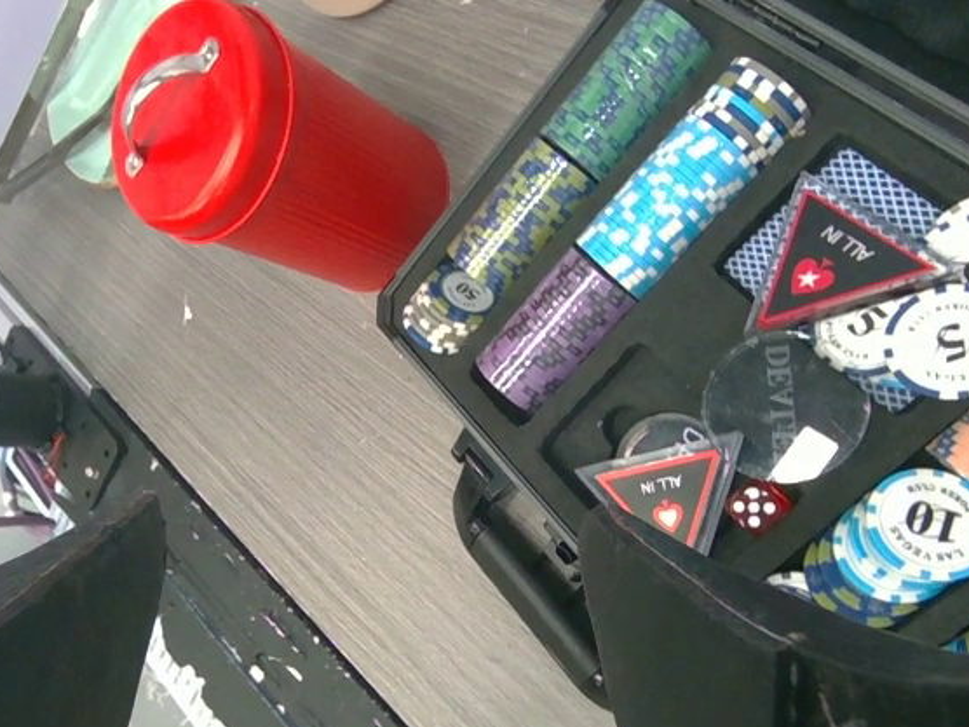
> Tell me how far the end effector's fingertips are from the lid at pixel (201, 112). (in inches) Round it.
10 inches
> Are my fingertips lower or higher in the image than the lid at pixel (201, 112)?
lower
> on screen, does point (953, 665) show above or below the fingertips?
below
